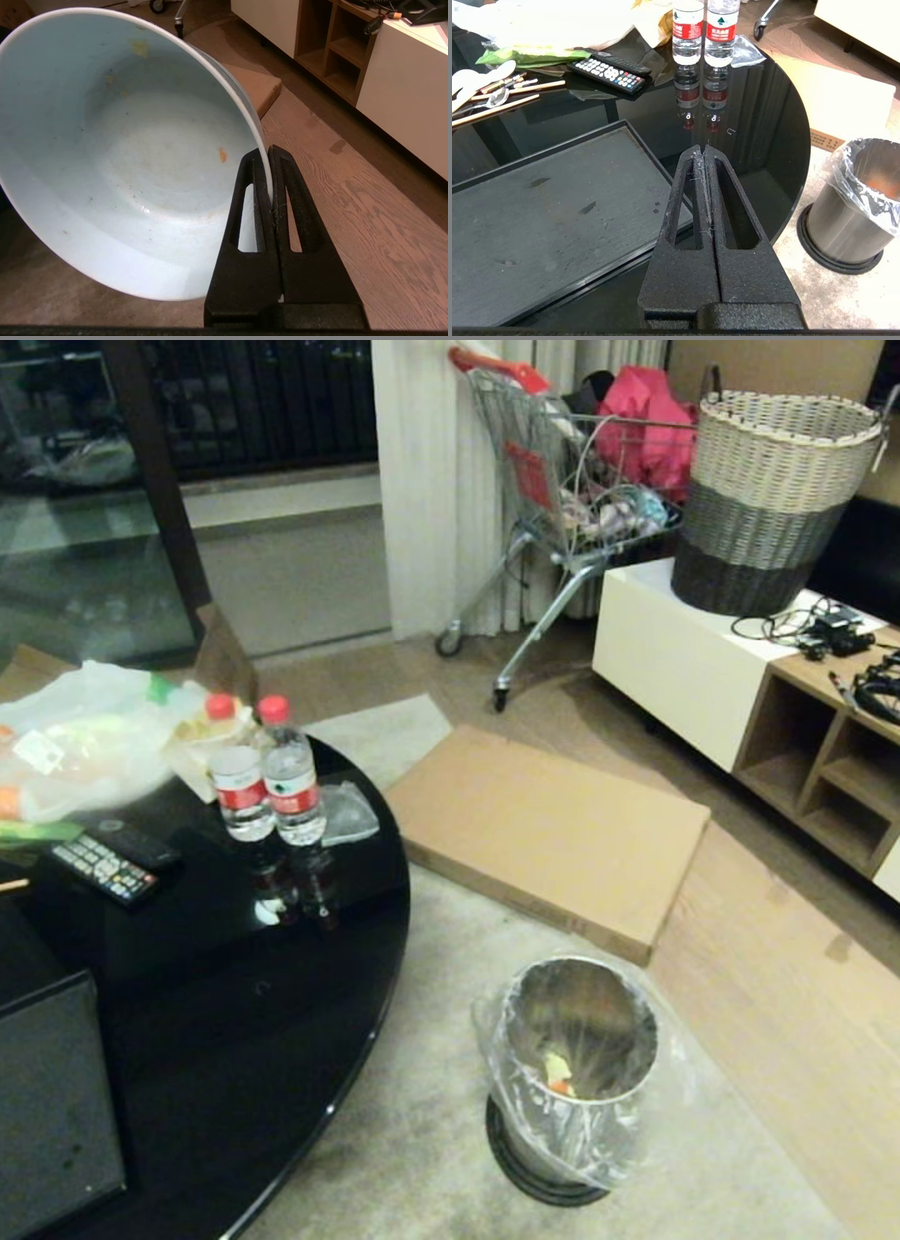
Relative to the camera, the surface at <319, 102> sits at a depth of 123.1 cm.
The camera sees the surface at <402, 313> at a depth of 70.6 cm.
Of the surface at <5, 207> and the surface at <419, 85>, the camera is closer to the surface at <419, 85>.
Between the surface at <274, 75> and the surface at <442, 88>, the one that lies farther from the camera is the surface at <274, 75>.
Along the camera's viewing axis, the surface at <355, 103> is 102.6 cm out.
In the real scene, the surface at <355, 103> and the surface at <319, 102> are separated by 22.0 cm, point to point.
